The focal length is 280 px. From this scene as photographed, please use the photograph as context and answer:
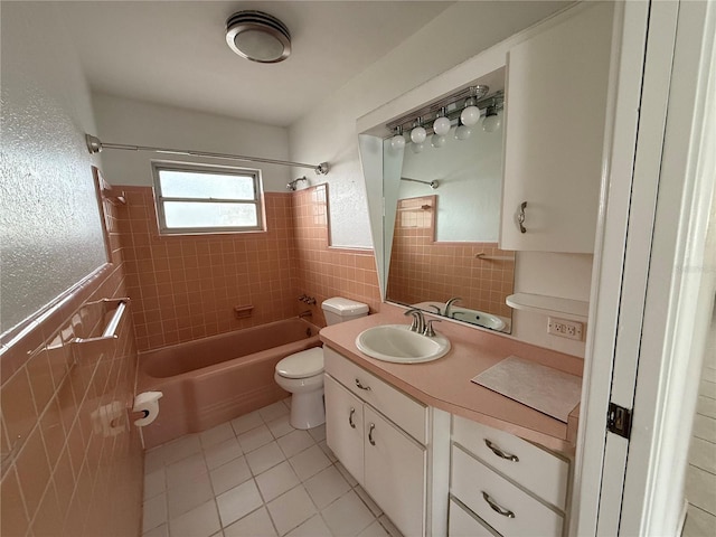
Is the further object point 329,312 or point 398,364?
point 329,312

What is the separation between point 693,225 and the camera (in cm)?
54

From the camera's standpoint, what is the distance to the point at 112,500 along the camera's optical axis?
37.9 inches

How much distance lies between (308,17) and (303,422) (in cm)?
255

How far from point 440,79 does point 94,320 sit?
1.69 metres

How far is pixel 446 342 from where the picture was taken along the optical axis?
143 cm

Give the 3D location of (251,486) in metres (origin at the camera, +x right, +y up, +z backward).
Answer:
(-0.63, -1.29, -1.64)

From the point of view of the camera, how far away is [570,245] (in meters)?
0.90

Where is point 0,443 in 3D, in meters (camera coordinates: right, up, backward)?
(-0.48, -0.24, -0.37)

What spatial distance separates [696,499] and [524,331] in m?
1.23

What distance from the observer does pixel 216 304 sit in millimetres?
2771

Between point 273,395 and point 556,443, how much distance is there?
2.16 meters

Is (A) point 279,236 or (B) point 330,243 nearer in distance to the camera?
(B) point 330,243

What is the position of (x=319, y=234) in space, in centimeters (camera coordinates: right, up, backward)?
(-37, 33, -265)

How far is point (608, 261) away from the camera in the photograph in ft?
1.99

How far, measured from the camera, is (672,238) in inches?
21.0

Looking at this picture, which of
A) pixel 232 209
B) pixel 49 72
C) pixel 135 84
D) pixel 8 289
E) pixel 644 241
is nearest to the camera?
pixel 8 289

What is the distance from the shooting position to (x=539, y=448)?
868mm

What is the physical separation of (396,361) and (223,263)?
7.22ft

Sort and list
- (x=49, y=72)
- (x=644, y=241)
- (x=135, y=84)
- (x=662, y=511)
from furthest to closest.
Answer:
(x=135, y=84)
(x=49, y=72)
(x=662, y=511)
(x=644, y=241)

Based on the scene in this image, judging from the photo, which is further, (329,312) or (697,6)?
(329,312)

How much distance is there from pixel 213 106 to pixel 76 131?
1347 mm

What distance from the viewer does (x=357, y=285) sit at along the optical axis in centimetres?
223
